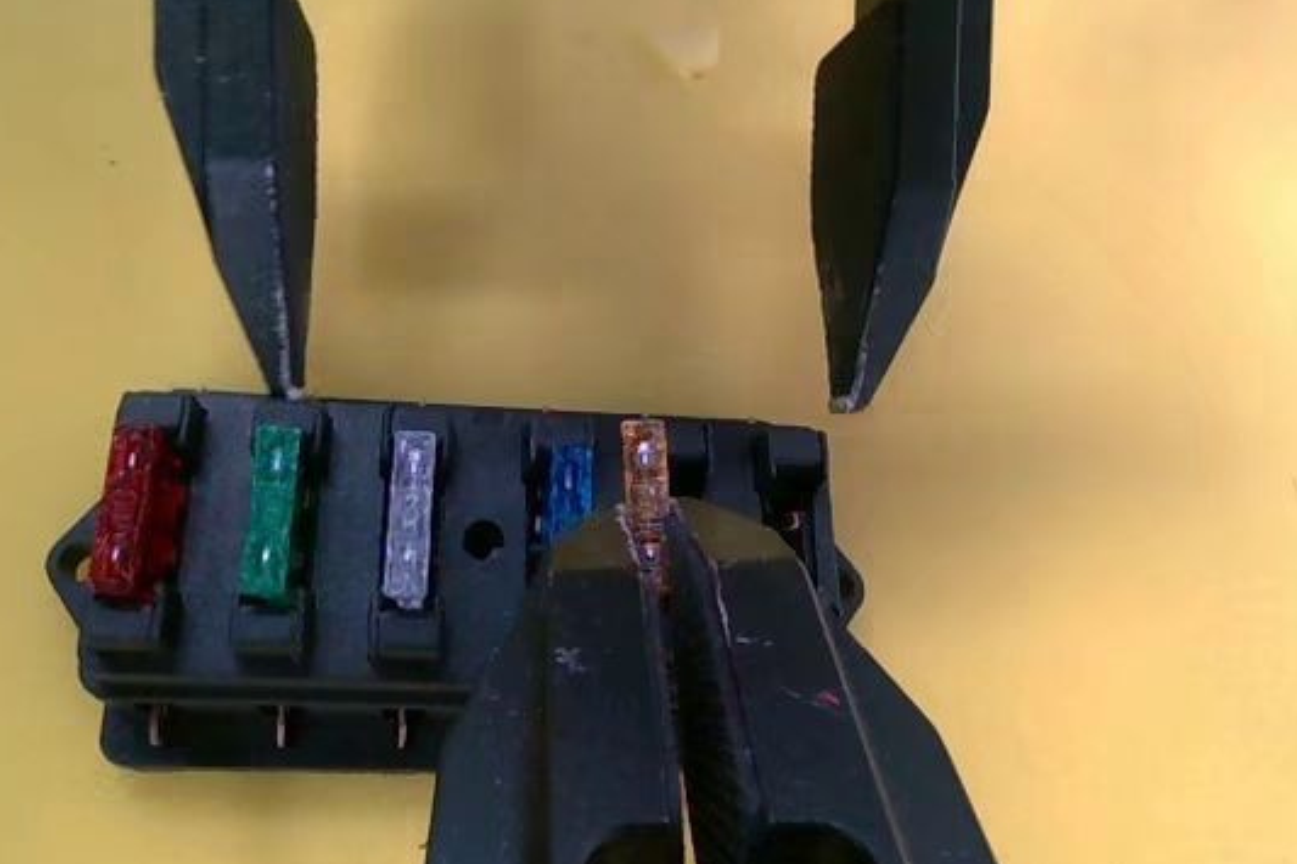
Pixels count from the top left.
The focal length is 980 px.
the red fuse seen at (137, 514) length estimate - 0.8 inches
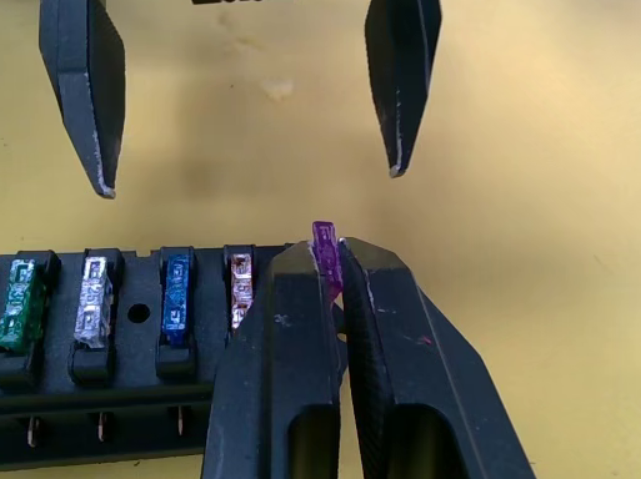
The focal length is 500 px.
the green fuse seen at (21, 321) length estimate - 0.7 inches
